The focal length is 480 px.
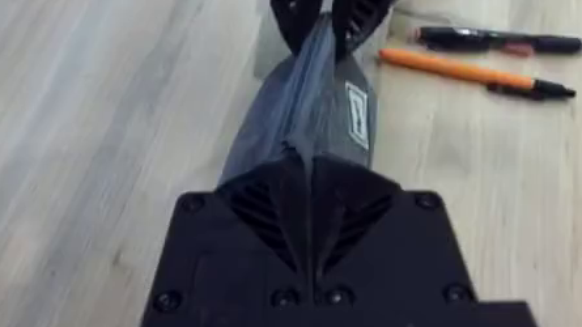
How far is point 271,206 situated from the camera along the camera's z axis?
0.479 ft

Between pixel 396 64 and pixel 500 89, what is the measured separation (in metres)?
0.08

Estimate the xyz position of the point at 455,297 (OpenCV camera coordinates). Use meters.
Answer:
(0.039, 0.032, 0.114)

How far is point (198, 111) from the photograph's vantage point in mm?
318

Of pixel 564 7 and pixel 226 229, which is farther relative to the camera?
pixel 564 7

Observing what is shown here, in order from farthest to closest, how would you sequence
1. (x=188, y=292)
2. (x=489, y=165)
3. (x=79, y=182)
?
(x=489, y=165) > (x=79, y=182) > (x=188, y=292)

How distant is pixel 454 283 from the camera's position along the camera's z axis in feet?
0.39

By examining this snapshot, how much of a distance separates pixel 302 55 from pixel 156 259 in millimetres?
146

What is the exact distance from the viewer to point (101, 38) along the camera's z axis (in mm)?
331

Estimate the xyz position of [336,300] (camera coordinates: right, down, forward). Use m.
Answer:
(0.011, 0.032, 0.115)

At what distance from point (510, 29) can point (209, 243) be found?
1.075ft

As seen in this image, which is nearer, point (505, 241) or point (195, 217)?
point (195, 217)

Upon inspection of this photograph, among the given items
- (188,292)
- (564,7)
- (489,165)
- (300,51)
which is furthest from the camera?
(564,7)

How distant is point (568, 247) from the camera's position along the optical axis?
1.001ft

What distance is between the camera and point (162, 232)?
11.38 inches

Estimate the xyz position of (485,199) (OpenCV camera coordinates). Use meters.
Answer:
(0.128, 0.024, 0.312)

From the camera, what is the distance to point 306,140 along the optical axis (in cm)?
20.6

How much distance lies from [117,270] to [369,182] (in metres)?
0.18

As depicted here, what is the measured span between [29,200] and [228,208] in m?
0.20

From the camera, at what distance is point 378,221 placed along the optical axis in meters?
0.14

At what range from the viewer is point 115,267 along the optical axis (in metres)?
0.28

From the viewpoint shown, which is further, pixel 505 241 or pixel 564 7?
pixel 564 7

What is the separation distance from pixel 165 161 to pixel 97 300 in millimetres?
87
